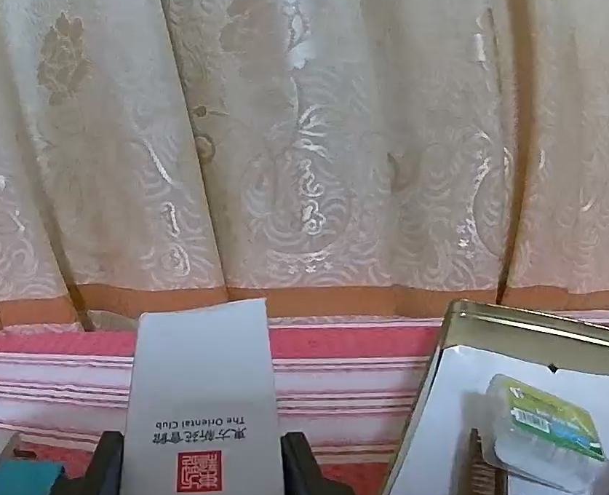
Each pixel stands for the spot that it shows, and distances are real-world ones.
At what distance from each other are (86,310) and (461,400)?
1.192 feet

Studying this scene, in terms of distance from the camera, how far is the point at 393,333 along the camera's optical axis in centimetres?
38.9

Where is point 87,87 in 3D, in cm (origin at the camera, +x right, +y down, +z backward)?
(-17.2, -14.2, -32.9)

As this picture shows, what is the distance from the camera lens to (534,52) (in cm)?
33.4

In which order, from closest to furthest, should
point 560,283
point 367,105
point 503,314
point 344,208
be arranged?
1. point 503,314
2. point 367,105
3. point 344,208
4. point 560,283

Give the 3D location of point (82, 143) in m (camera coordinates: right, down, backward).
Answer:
(-0.188, -0.099, -0.353)

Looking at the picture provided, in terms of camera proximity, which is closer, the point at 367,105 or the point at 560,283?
the point at 367,105

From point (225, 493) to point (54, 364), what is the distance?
31.5 centimetres

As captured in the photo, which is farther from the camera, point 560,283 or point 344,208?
point 560,283

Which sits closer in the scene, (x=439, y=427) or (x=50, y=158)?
(x=439, y=427)

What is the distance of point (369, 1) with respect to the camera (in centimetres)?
35.1

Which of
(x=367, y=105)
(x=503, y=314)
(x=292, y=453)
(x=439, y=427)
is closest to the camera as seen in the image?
(x=292, y=453)

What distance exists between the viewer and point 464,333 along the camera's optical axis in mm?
334

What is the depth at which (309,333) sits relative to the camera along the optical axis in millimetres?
388

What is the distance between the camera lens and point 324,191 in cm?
37.7

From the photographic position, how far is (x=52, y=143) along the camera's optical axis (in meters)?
0.37

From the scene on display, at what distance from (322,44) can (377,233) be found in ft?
0.55

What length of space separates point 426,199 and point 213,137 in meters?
0.20

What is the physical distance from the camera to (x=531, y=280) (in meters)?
0.42

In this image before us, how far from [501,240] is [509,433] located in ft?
0.81

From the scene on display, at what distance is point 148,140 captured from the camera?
13.38 inches

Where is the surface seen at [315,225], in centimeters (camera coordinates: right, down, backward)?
(1.0, -1.9, -38.8)
